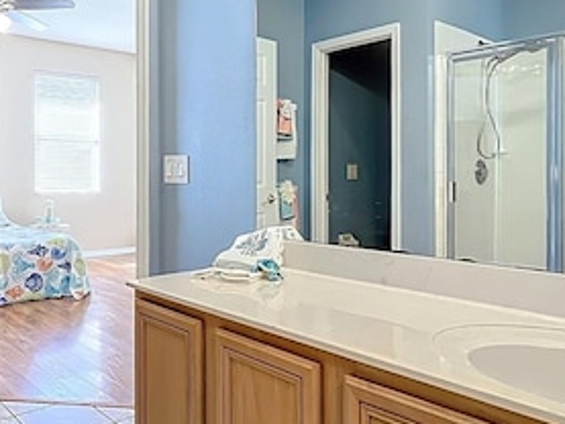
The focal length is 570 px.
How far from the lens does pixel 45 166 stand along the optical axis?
6.35 m

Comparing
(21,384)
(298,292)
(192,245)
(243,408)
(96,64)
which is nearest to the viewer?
(243,408)

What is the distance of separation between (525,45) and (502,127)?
0.20 metres

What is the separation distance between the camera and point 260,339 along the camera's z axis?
4.25 feet

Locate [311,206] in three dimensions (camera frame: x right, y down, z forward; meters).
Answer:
(0.08, -0.02, 1.93)

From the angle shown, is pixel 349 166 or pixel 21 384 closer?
pixel 349 166

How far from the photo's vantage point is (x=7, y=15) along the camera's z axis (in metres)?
4.67

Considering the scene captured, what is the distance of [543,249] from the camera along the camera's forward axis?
1.43 meters

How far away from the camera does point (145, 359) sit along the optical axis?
1.64 meters

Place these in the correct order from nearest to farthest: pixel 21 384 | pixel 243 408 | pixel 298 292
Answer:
pixel 243 408 < pixel 298 292 < pixel 21 384

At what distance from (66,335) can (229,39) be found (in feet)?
7.97

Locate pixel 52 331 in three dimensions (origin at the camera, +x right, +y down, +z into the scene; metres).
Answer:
(-1.58, 0.80, 3.68)

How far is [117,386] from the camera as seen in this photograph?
284 cm

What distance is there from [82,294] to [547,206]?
404cm

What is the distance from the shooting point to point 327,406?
1163 mm

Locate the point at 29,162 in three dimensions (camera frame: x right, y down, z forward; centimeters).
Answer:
(-294, -58, 613)

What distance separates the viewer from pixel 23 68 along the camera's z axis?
19.6 ft

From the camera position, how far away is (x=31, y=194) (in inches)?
243

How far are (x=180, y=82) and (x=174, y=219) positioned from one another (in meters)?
0.59

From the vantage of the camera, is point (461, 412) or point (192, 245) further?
point (192, 245)

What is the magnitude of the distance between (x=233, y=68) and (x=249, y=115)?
21 cm

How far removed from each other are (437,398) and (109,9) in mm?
5078

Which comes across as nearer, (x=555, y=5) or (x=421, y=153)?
(x=555, y=5)
